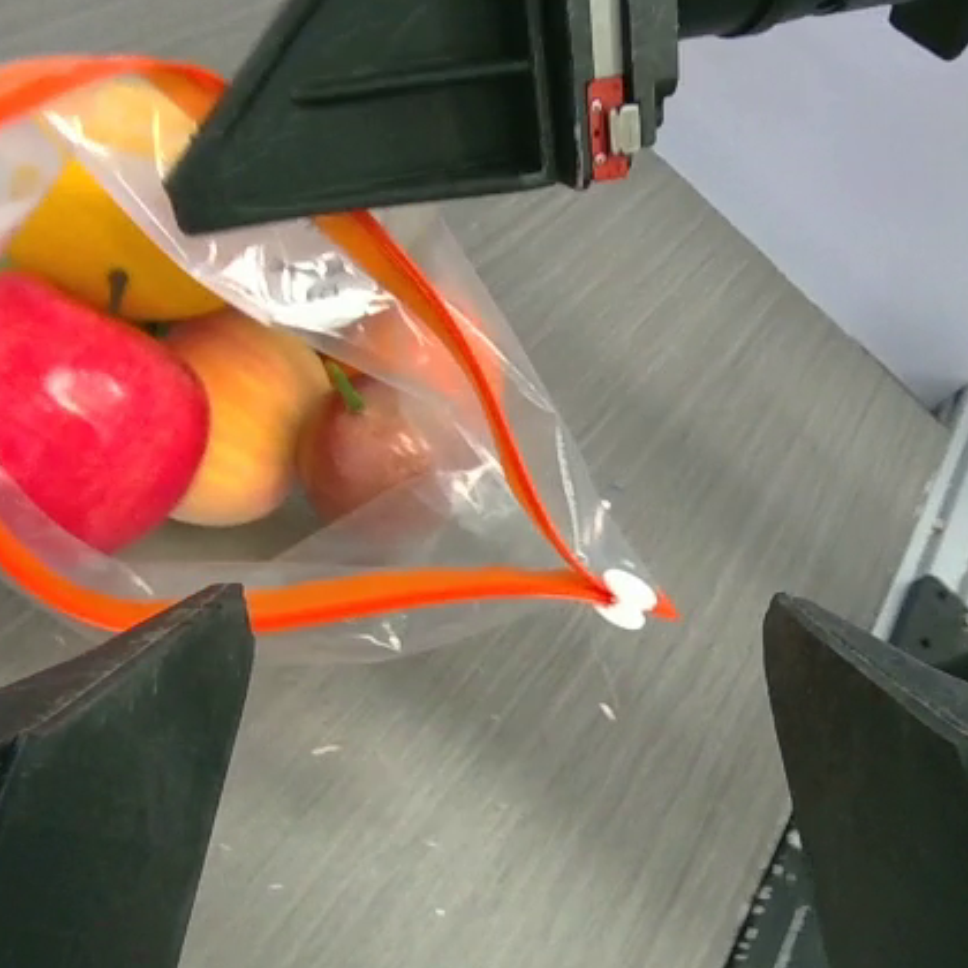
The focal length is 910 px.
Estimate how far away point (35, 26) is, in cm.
41.9
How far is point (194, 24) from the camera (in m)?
0.47
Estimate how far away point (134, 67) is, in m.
0.18
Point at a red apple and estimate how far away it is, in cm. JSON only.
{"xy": [74, 404], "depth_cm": 21.5}
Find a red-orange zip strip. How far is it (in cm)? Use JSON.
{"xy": [14, 88], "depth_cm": 16.9}
